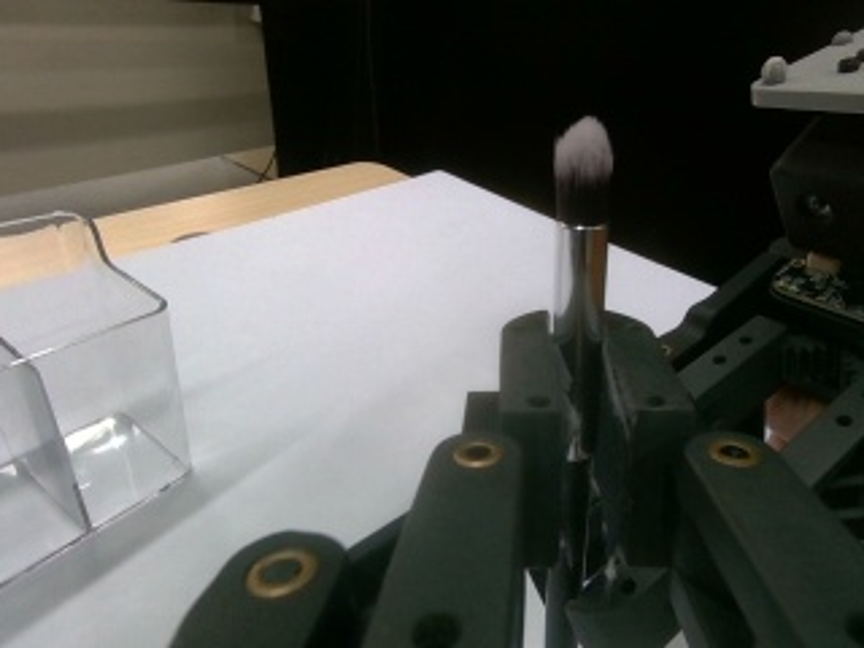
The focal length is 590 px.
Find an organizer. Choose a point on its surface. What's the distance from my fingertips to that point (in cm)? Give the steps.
Where the fingertips would meet: pixel (567, 362), depth ≈ 11.4 cm
Organizer: pixel (63, 419), depth ≈ 19.0 cm
Ahead = object depth − fingertip depth = 19.0 − 11.4 = 7.6 cm
Right of the fingertips ≈ -15.8 cm
Down from the fingertips ≈ 2.4 cm
Straight-line distance = √(ahead² + right² + down²) = √(7.6² + (-15.8)² + 2.4²) = 17.7 cm
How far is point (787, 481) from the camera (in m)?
0.06
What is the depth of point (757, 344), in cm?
15.7
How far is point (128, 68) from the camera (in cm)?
133.5
